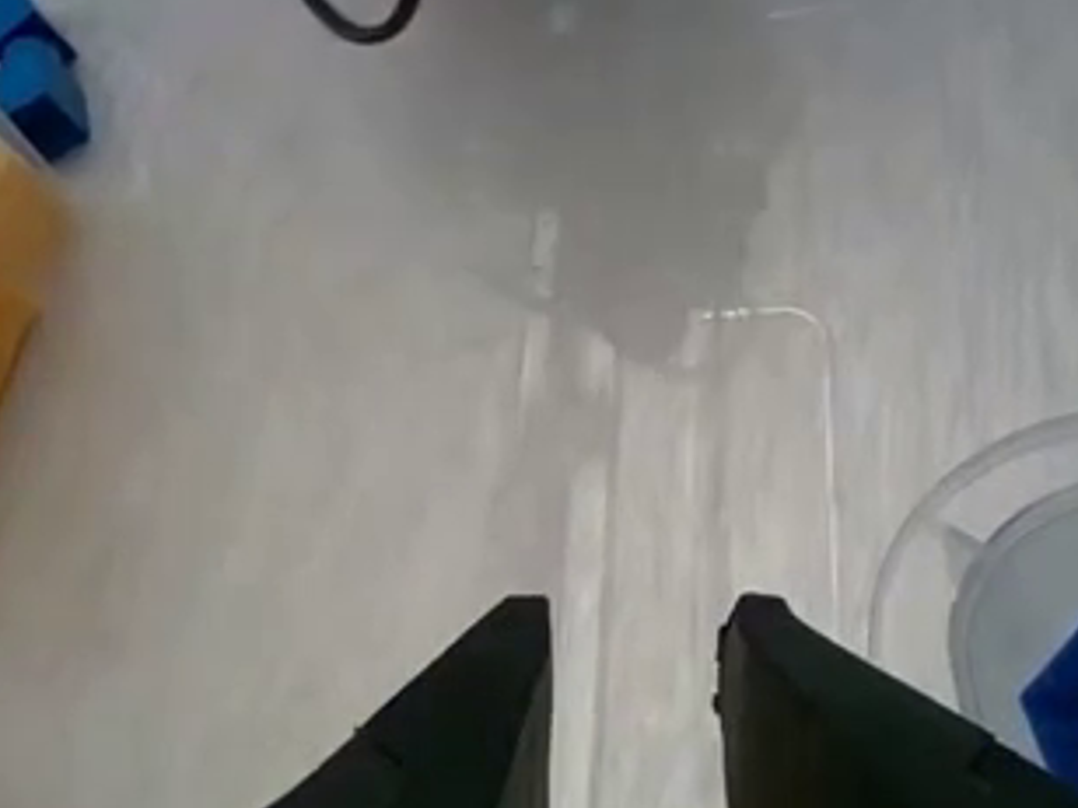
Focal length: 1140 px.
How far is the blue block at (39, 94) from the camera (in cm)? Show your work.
True span ≈ 5.3 cm
Edges: (6, 56), (85, 145)
Apparent span = √((85 − 6)² + (145 − 56)²) = 119 px
Distance from the camera = focal length × true span ÷ apparent span = 1140 × 5.3 ÷ 119 = 50.8 cm
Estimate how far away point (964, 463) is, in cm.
30.9
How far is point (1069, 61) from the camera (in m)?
0.36
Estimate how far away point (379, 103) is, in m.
0.47
